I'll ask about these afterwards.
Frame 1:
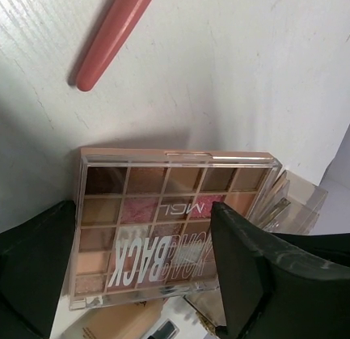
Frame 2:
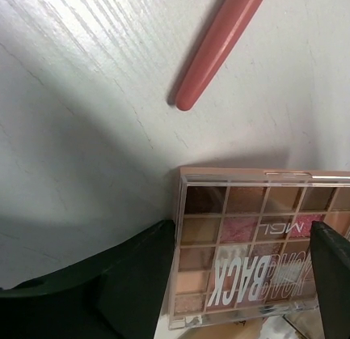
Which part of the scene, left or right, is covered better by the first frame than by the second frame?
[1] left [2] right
[2] right

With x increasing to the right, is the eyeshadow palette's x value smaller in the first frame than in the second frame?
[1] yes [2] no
[1] yes

